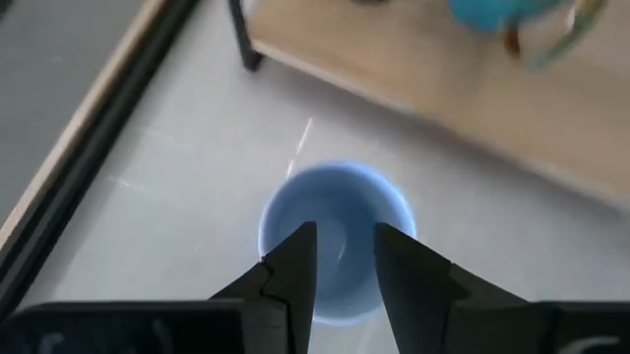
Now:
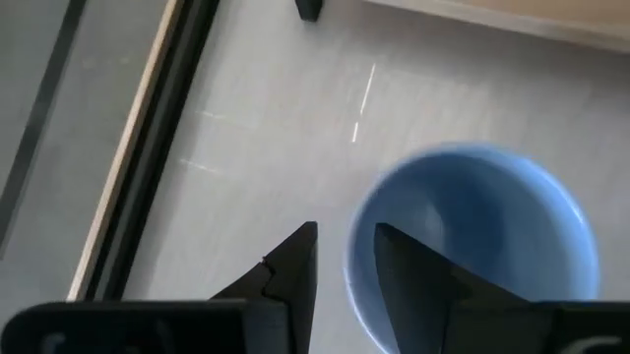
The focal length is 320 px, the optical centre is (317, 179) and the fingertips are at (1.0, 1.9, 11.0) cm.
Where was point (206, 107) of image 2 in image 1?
[149, 124]
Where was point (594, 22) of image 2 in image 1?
[438, 113]
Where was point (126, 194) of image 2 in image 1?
[45, 209]
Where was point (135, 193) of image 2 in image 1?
[54, 209]
